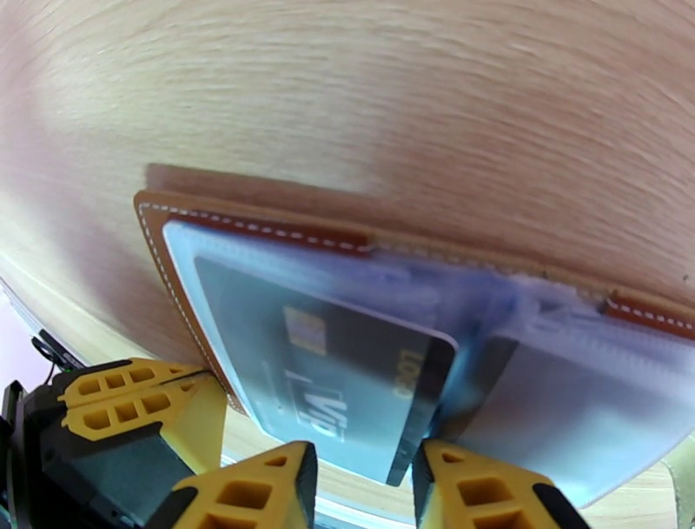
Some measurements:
camera depth of the dark credit card @ column 330, row 365:
0.078 metres
the dark credit card @ column 330, row 365 side-to-side offset:
0.008 metres to the left
